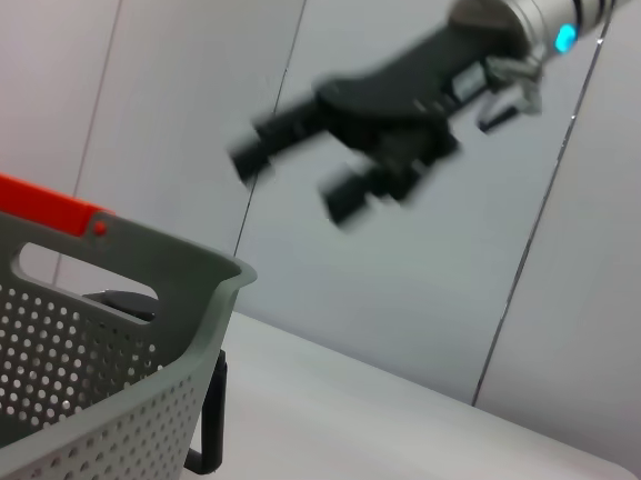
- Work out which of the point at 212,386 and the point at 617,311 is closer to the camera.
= point at 212,386
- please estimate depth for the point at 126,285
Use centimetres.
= 77.5
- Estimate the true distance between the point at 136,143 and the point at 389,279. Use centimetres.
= 39.6
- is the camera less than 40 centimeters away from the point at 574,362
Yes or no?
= no
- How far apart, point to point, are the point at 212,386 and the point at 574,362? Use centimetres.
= 56.5
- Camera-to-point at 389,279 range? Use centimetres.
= 93.6
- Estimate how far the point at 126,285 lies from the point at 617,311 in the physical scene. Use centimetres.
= 60.0
